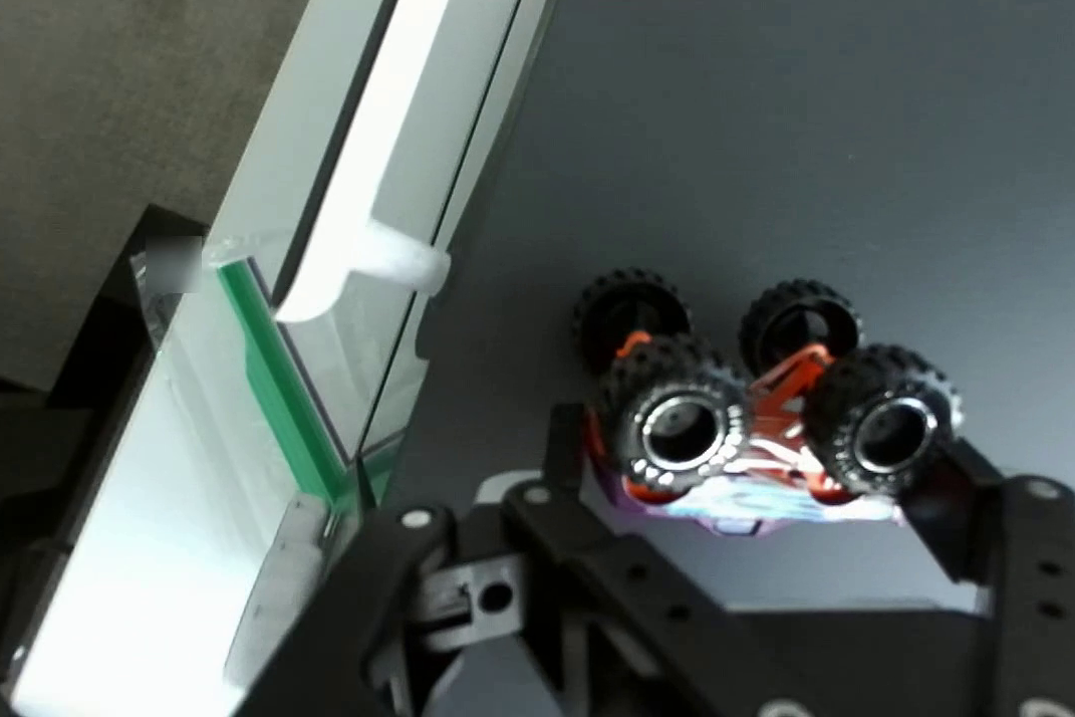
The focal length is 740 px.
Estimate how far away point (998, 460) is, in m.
0.20
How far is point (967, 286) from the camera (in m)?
0.20
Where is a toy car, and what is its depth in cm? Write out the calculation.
Pixel: (725, 452)
Endpoints: (597, 395), (960, 419)
Apparent size = sqrt((960 - 597)^2 + (419 - 395)^2) = 364 px
Physical size: about 6.9 cm
Distance = focal length * physical size / apparent size = 740 * 6.9 / 364 = 14.0 cm
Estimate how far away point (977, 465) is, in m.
0.13
